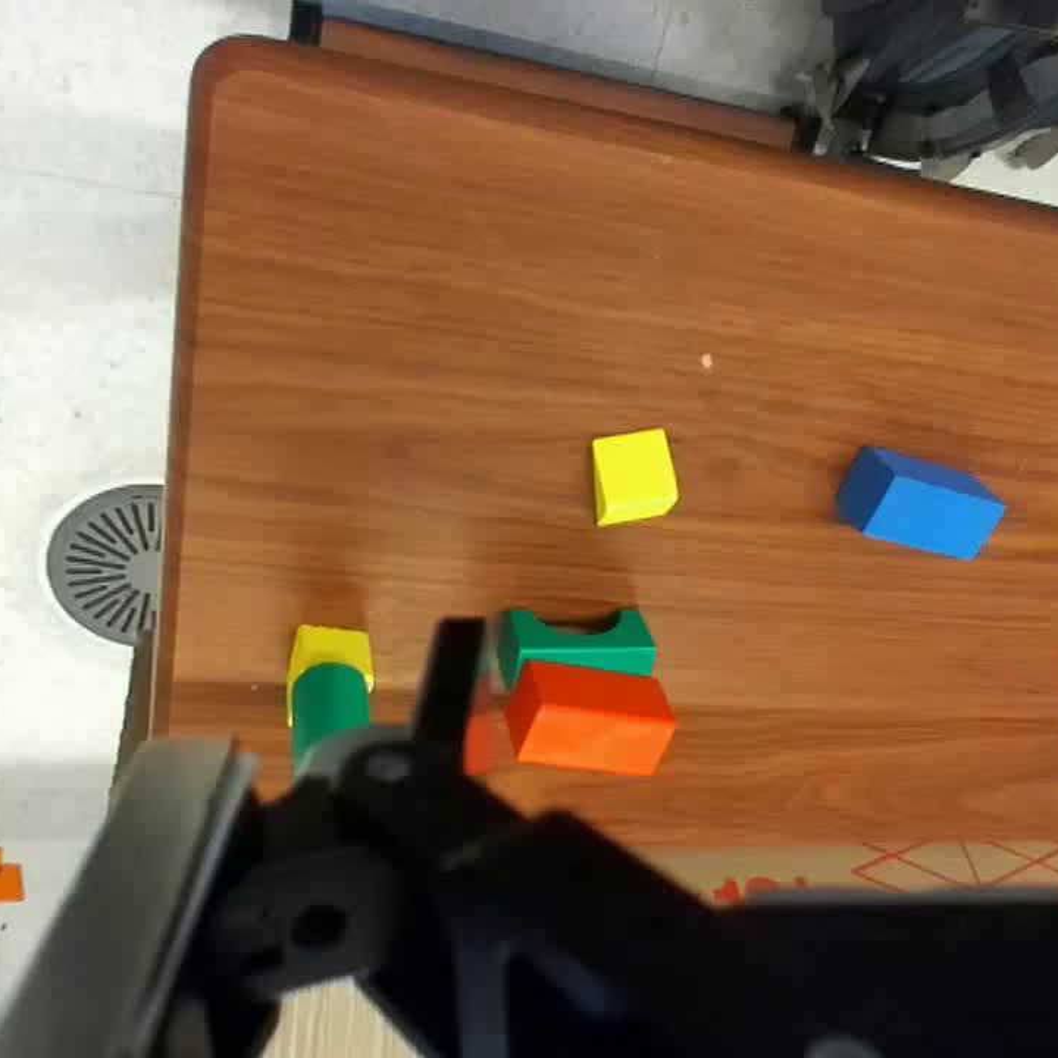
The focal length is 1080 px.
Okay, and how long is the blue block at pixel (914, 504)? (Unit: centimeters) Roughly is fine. 7 centimeters
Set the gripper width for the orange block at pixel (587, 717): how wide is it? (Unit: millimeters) 40 millimeters
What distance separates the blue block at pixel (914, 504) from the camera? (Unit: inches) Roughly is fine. 18 inches
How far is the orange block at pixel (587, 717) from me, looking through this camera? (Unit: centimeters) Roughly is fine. 43 centimeters
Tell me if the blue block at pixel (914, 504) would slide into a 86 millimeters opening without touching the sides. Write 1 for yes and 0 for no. 1
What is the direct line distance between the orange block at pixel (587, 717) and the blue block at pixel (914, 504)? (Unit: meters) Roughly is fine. 0.16 meters
